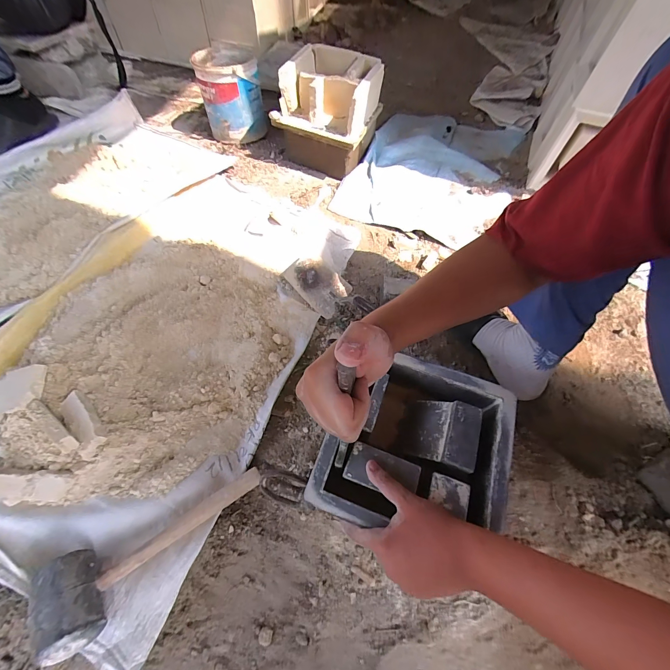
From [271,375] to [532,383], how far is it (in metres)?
0.460

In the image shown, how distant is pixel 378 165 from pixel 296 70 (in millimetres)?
318

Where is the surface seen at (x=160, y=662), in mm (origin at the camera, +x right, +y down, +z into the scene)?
(-223, 419, 394)

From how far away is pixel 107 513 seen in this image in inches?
17.35

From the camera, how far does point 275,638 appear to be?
1.347 ft

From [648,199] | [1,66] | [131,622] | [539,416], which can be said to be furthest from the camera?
[1,66]

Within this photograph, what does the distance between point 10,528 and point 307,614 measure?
42.8 centimetres

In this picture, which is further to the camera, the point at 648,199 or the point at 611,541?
the point at 611,541

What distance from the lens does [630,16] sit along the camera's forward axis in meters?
0.586

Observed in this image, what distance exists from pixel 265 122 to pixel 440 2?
1725 mm

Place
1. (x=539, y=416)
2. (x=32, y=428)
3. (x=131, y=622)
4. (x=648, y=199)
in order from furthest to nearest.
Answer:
(x=539, y=416)
(x=32, y=428)
(x=131, y=622)
(x=648, y=199)

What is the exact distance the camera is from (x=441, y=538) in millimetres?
326

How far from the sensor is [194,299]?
64.2 cm

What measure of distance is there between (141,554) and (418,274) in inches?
28.05

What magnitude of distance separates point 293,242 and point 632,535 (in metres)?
0.833

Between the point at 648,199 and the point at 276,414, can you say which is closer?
the point at 648,199

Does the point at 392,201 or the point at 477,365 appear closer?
the point at 477,365

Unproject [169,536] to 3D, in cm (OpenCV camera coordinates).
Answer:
(-22.6, 27.5, 42.2)

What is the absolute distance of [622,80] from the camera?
65.5 centimetres

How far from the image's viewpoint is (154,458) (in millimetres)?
492

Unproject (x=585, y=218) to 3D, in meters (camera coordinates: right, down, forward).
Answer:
(0.210, -0.098, 0.259)

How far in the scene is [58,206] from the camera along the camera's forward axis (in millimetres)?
727

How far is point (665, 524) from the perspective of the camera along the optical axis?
1.542 feet
